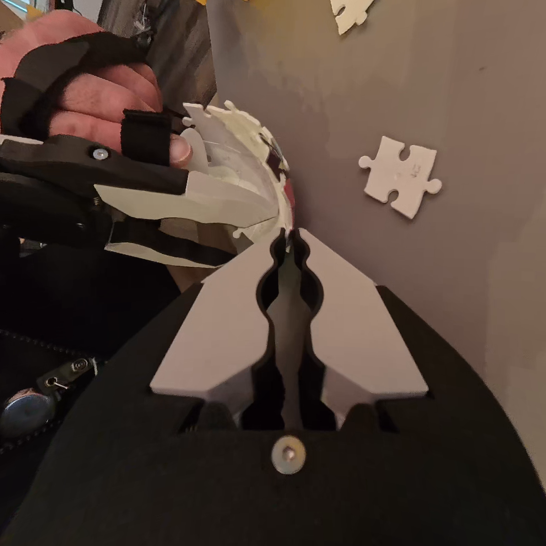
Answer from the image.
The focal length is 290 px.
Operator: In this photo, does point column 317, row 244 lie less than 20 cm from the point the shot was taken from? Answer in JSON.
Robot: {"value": true}
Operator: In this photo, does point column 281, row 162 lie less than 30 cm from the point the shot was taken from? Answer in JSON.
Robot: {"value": true}
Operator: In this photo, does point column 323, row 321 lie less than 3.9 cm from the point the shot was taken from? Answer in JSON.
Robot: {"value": false}
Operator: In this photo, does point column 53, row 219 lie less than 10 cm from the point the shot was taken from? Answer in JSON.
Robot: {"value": false}
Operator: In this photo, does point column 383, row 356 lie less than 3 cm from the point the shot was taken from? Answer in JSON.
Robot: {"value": false}
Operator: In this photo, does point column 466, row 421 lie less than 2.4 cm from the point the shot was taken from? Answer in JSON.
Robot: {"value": false}
